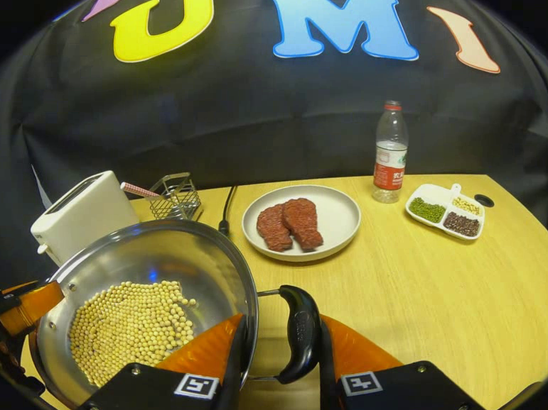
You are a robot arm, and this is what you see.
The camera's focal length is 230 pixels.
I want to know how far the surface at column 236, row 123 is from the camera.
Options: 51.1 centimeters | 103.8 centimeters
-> 51.1 centimeters
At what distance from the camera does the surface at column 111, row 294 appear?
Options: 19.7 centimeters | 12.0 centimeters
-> 19.7 centimeters
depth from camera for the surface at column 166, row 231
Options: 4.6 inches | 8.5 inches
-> 8.5 inches
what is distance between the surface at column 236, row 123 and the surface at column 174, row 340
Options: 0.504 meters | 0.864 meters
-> 0.504 meters
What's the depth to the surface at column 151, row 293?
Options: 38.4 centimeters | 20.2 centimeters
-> 20.2 centimeters
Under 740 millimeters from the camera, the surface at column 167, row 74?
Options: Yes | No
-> Yes
